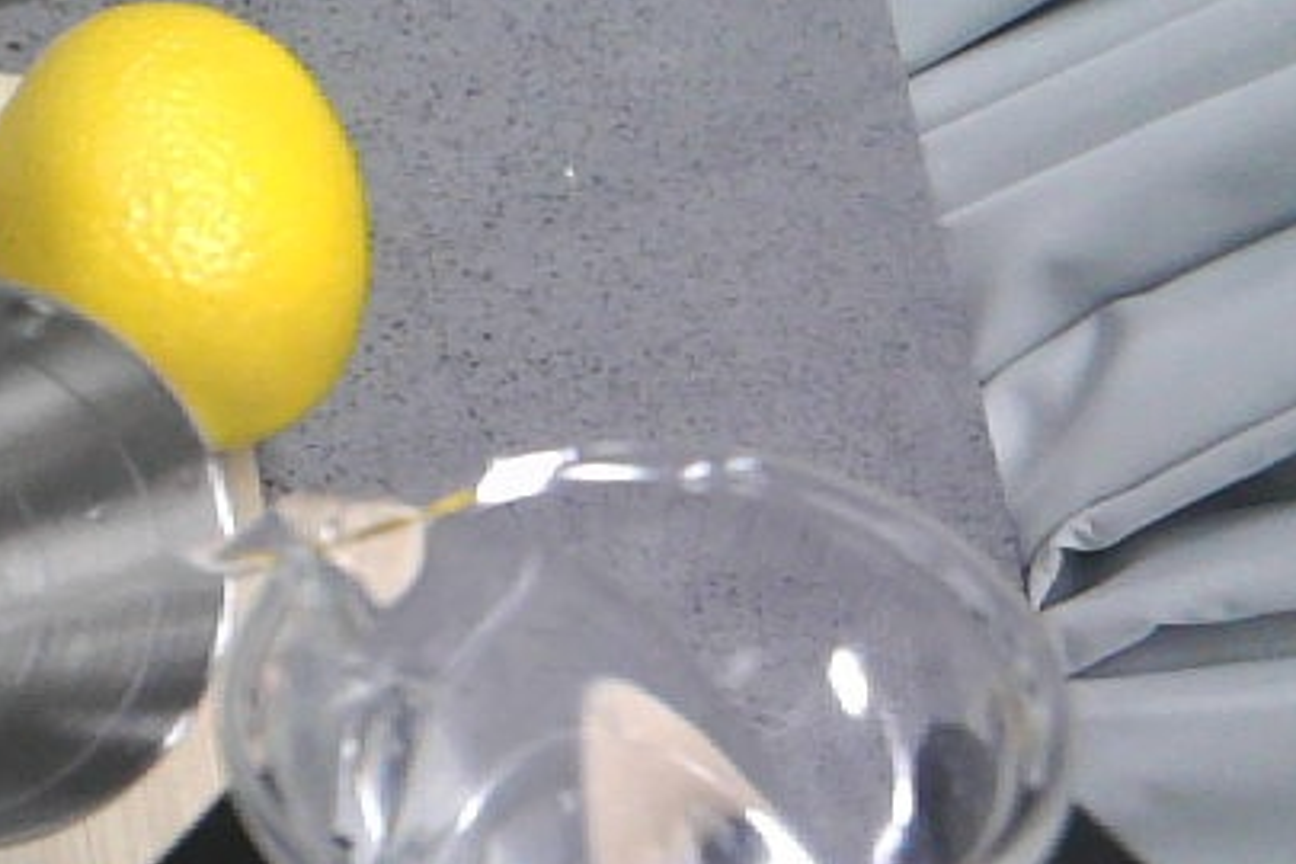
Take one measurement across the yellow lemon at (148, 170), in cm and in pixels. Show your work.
True size ≈ 6.6 cm
Edges: (27, 81), (356, 323)
Apparent size = sqrt((356 - 27)^2 + (323 - 81)^2) = 408 px
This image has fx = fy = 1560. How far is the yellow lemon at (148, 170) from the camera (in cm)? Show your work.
Depth = focal length * true size / apparent size = 1560 * 6.6 / 408 = 25.2 cm
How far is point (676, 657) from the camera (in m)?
0.110
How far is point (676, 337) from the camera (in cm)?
45.5
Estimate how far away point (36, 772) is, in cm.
12.9
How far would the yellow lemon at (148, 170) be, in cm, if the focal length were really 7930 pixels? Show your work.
Depth = focal length * true size / apparent size = 7930 * 6.6 / 408 = 128.3 cm
